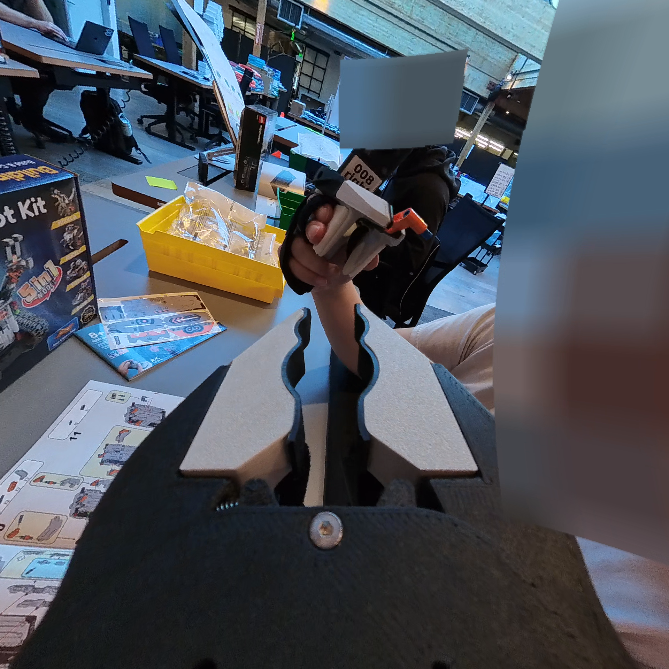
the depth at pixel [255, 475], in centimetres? 6.6 centimetres from the camera.
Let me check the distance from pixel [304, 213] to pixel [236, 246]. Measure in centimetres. About 47.0 centimetres, straight-line.
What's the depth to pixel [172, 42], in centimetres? Around 426.2 centimetres.
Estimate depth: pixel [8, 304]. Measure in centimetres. Close to 30.7 centimetres.
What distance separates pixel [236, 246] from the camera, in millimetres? I'd say 649 millimetres.
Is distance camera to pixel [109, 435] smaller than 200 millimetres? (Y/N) N.
